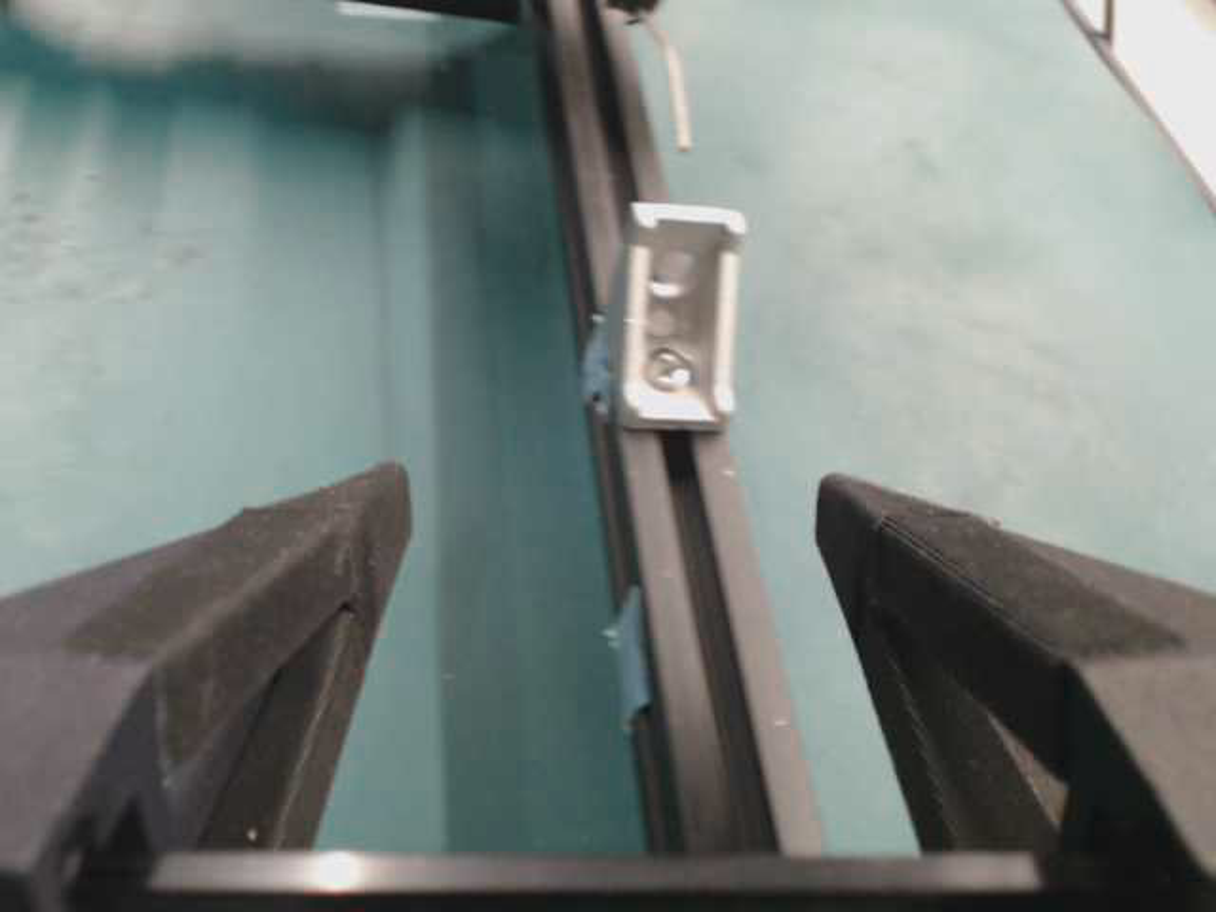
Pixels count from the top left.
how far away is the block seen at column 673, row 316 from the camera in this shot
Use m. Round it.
0.22 m
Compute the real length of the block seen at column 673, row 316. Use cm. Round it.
4 cm
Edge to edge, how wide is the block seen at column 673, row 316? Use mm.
20 mm
